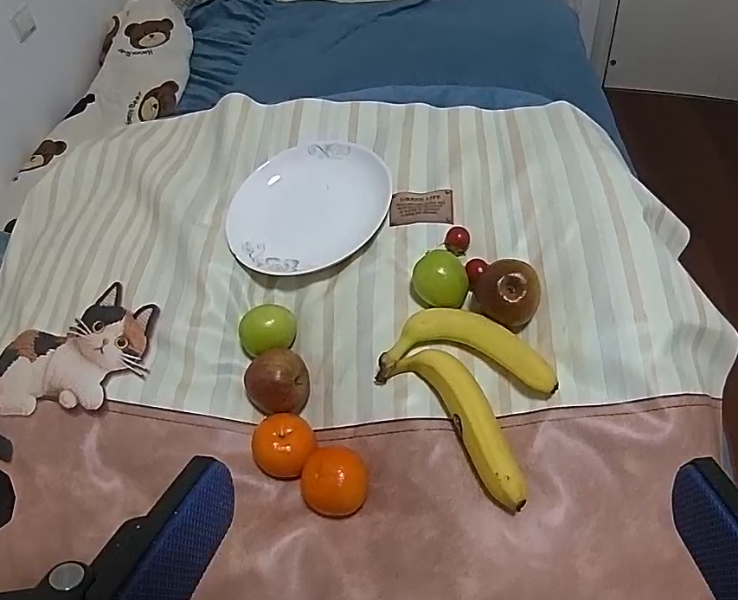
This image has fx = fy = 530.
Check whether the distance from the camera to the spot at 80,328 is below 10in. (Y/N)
N.

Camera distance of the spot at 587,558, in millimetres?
Roughly 384mm.

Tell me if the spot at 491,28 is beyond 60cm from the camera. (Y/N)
Y.

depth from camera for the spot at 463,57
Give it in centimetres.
Roughly 135.1cm.

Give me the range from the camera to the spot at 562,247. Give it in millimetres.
Roughly 516mm.

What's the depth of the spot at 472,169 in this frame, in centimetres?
Roughly 62.3cm.

